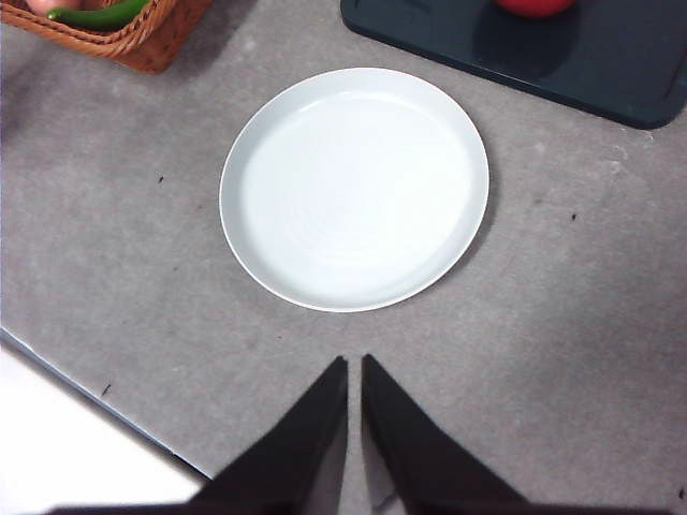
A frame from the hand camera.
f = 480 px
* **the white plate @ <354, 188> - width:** 0.185 m
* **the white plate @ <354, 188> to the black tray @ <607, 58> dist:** 0.204 m
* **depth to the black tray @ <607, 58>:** 0.349 m
